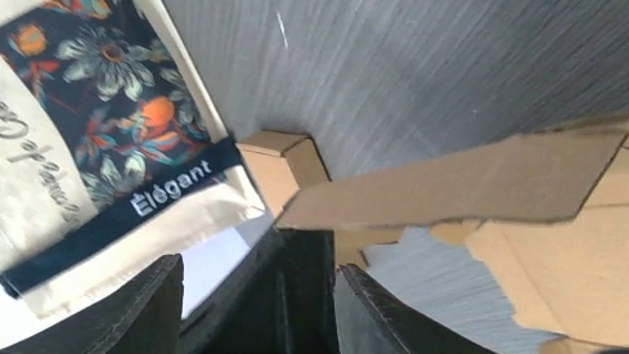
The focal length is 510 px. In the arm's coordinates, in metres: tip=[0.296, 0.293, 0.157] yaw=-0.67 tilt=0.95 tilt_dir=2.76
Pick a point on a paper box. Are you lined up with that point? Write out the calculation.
Paper box: at (566, 210)
Spot straight below the gripper: (559, 64)
Gap right in the image ≈ 0.041 m
Gap up in the image ≈ 0.040 m (measured in the arm's xy plane; from this camera angle, the point appears below the landing spot)
Image right, in the arm's axes = (cos(yaw), sin(yaw)) = (cos(-0.67), sin(-0.67)) = (0.784, -0.621)
Image up, in the arm's axes = (-sin(yaw), cos(yaw)) = (0.621, 0.784)
Move = gap right · image right + gap up · image up = 0.041 · (0.784, -0.621) + 0.040 · (0.621, 0.784) = (0.057, 0.006) m
Target = tip + move = (0.296, 0.293) + (0.057, 0.006) = (0.353, 0.299) m
Length of the move = √(0.057² + 0.006²) = 0.057 m
Lined up (within 0.02 m)? 0.057 ≥ 0.02, so no
